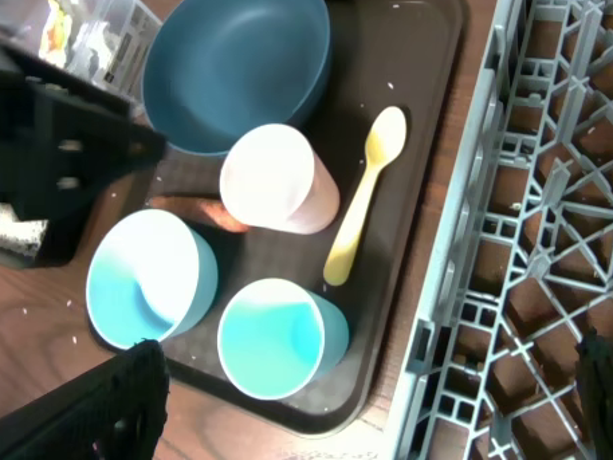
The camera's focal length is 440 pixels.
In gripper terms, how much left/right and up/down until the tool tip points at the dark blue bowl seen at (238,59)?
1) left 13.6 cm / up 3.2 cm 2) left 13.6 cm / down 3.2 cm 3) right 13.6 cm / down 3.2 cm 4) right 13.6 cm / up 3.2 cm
1)
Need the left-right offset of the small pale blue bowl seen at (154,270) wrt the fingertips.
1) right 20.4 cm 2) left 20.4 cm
2)
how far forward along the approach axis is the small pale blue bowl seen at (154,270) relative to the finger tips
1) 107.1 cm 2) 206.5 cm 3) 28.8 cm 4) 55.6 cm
3)
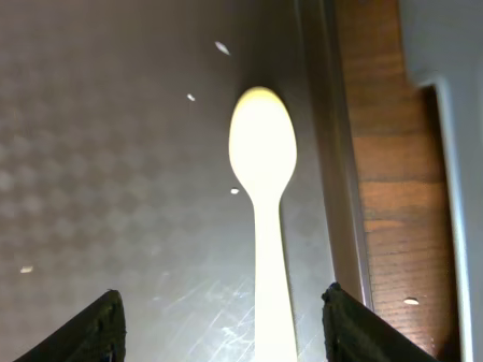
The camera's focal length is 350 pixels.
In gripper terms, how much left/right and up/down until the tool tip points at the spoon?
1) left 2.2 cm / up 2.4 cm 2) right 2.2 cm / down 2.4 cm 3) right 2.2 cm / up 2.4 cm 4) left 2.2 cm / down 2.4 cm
3)
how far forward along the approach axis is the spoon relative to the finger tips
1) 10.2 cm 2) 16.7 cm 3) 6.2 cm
1)
